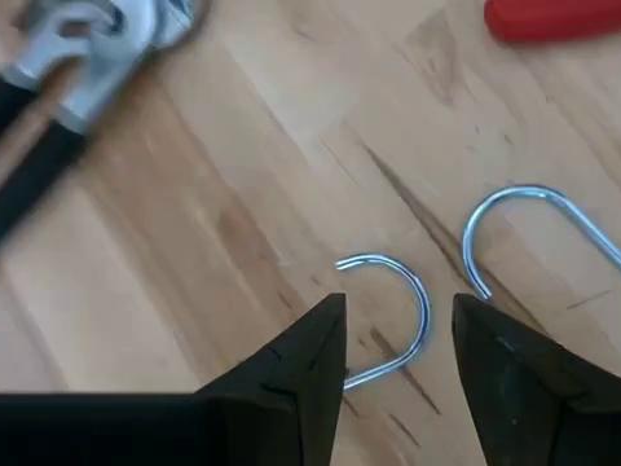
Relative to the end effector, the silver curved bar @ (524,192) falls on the right.
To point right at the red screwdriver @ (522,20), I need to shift 4 centimeters right and 7 centimeters up.
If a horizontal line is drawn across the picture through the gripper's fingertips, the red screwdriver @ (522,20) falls above it.
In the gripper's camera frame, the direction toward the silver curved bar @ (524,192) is up.
